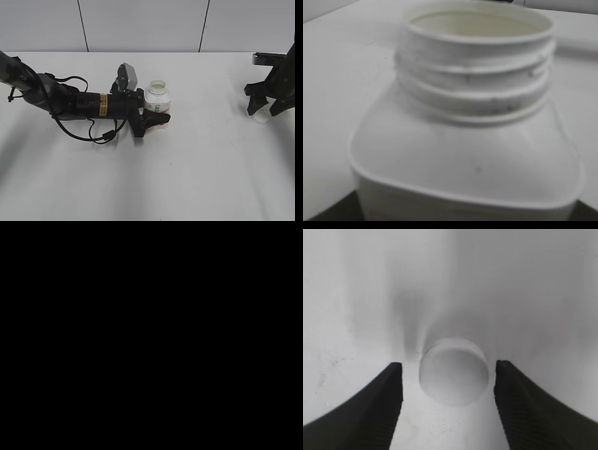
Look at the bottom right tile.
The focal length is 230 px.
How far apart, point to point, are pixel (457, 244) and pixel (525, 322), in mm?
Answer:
My estimate is 57 millimetres.
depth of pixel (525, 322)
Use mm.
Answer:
I'd estimate 128 millimetres.
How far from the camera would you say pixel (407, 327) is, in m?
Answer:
Roughly 0.135 metres from the viewpoint.
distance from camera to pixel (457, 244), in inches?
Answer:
4.6 inches or so.
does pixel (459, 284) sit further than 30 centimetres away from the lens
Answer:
No
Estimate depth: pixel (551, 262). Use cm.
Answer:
11.6 centimetres or so.
